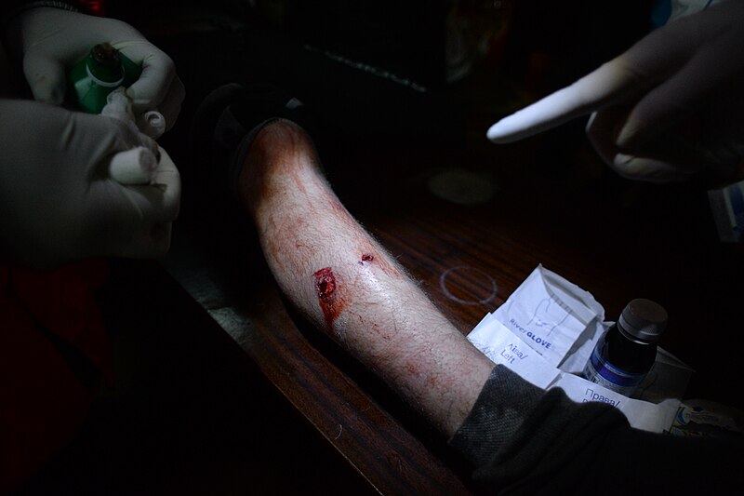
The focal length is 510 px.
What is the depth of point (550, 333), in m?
0.487
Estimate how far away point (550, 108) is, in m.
0.556
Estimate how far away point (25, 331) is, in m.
0.446
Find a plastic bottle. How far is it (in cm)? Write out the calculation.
Location: (628, 348)
Endpoints: (604, 386), (655, 302)
Span in pixels = sqrt((655 - 604)**2 + (386 - 302)**2) = 98 px
Real span ~ 8.0 cm
Depth = focal length * real span / span in pixels = 510 * 8.0 / 98 = 41.6 cm
